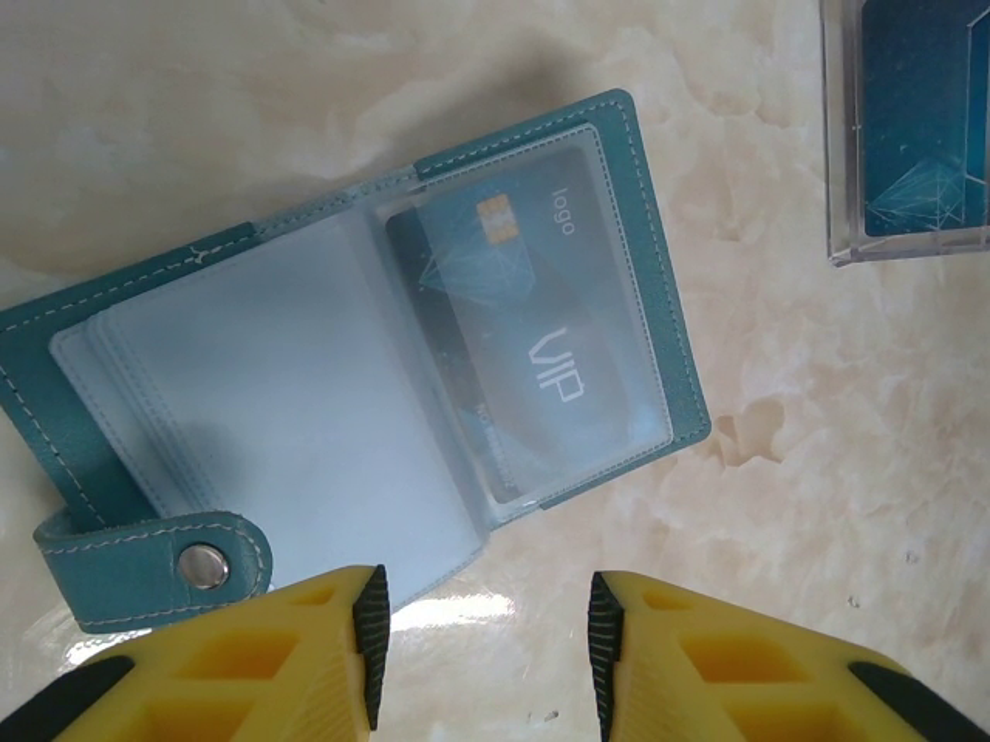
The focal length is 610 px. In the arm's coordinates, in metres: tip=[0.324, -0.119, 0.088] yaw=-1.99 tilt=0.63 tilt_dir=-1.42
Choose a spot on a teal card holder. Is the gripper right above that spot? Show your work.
Teal card holder: at (449, 220)
Where the gripper would land: (355, 489)
Gap right in the image ≈ 0.025 m
Gap up in the image ≈ 0.065 m
Image right, in the arm's axes = (cos(yaw), sin(yaw)) = (cos(-1.99), sin(-1.99)) = (-0.407, -0.913)
Image up, in the arm's axes = (-sin(yaw), cos(yaw)) = (0.913, -0.407)
Move = gap right · image right + gap up · image up = 0.025 · (-0.407, -0.913) + 0.065 · (0.913, -0.407) = (0.049, -0.049) m
Goal = tip + move = (0.324, -0.119) + (0.049, -0.049) = (0.373, -0.168) m
Distance to move = √(0.049² + (-0.049)²) = 0.069 m
Lined up (within 0.02 m)? 0.069 ≥ 0.02, so no
